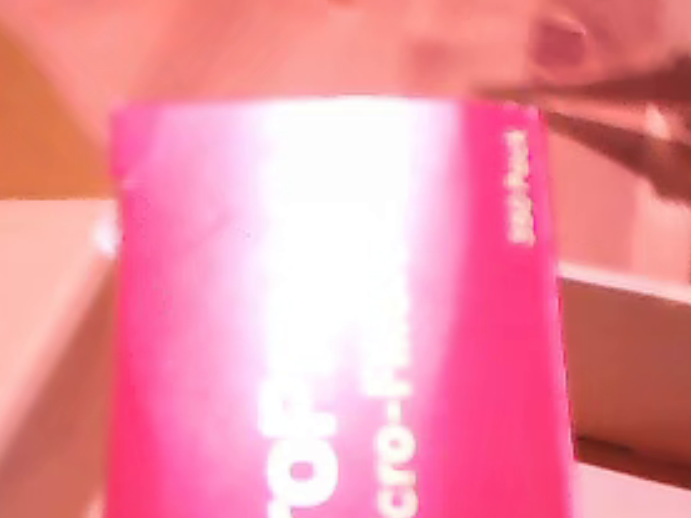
What distance is the carton at 339,479 from the camera at?
=> approx. 3.2 inches
What distance is point 148,316 from the camera at?
=> approx. 3.4 inches
What distance is point 66,123 from the camera at?
=> approx. 11.7 inches
What distance is point 148,83 from the camera at?
=> approx. 17.0 inches
